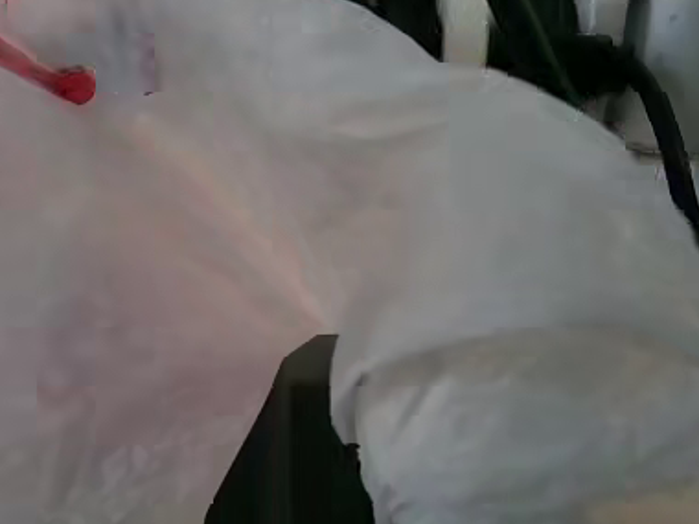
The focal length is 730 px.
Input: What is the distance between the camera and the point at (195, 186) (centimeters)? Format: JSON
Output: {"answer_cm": 13.5}
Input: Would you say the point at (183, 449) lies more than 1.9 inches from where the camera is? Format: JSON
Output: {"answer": true}
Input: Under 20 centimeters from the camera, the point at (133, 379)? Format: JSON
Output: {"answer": true}
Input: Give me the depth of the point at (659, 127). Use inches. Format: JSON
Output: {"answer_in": 8.3}
